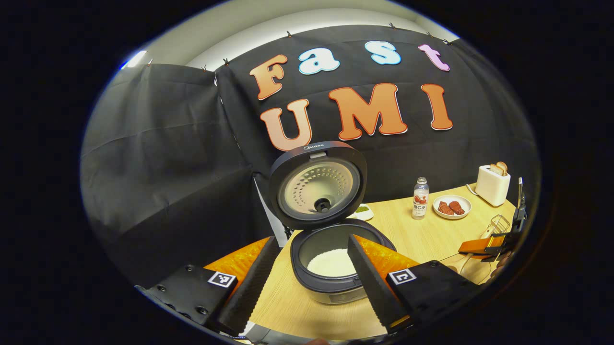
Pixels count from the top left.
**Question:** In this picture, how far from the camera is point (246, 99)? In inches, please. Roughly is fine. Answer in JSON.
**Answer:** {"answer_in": 34}

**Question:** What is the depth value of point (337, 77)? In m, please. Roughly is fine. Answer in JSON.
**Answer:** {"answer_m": 0.63}

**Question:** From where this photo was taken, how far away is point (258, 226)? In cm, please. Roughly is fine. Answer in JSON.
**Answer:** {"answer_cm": 99}

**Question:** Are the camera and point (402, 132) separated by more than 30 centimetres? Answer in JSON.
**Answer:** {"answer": true}

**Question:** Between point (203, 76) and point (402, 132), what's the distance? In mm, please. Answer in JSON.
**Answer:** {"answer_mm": 1400}

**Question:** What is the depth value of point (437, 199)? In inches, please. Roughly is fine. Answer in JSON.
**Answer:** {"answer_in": 21}

